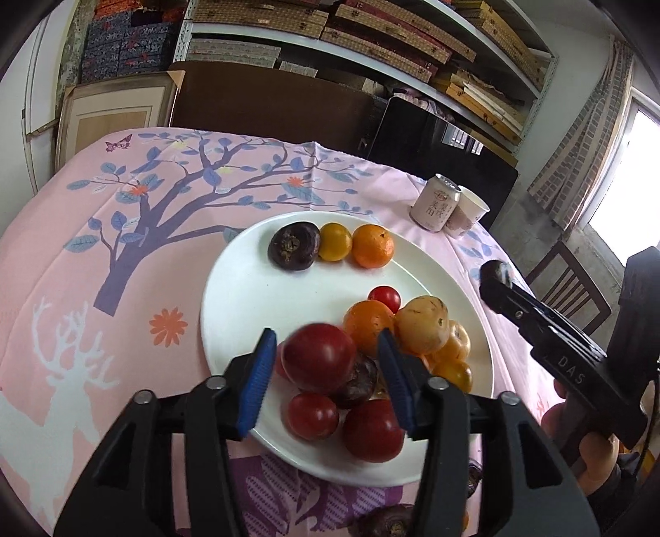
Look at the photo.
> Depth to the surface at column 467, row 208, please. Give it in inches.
15.3 in.
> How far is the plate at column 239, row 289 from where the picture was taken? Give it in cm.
18.6 cm.
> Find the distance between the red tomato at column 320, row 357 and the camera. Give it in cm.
12.2 cm.
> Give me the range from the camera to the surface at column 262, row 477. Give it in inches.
4.4 in.
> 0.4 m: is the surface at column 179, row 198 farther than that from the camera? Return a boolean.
False
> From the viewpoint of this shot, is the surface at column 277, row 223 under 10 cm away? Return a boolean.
False
